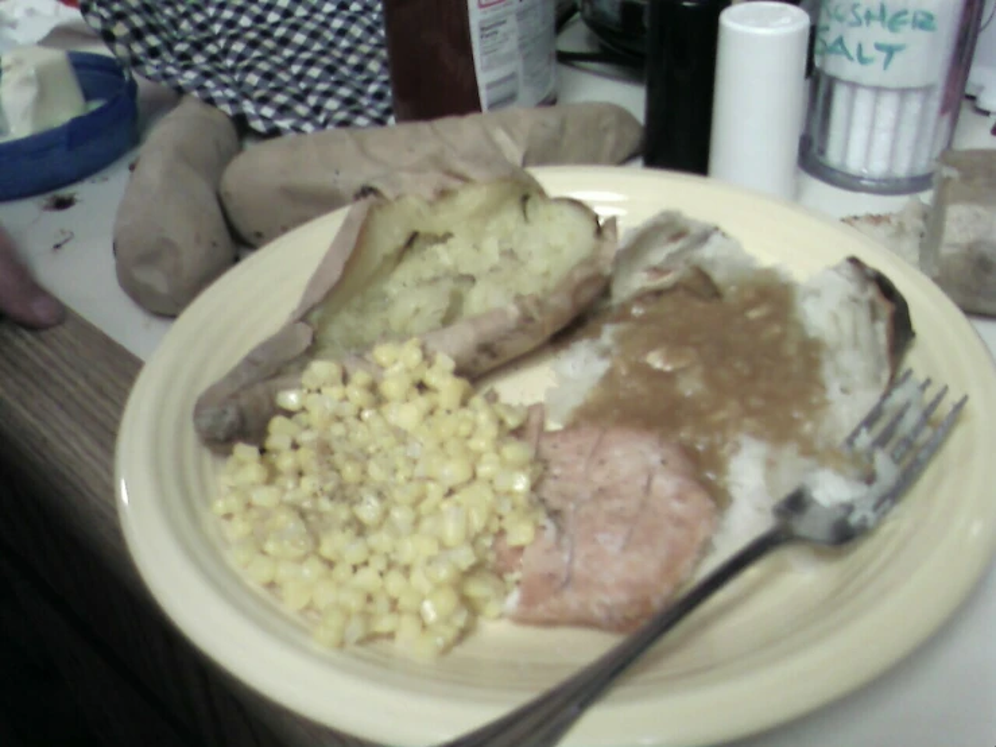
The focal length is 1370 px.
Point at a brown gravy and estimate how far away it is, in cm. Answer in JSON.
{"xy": [712, 370], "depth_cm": 43.0}
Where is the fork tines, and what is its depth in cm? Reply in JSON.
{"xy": [905, 429], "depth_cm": 39.8}
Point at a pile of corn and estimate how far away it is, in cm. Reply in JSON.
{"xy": [383, 502], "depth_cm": 39.7}
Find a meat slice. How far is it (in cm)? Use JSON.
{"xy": [611, 527], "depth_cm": 39.0}
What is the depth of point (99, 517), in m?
0.428
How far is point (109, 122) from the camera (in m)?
0.586
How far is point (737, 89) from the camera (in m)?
0.494
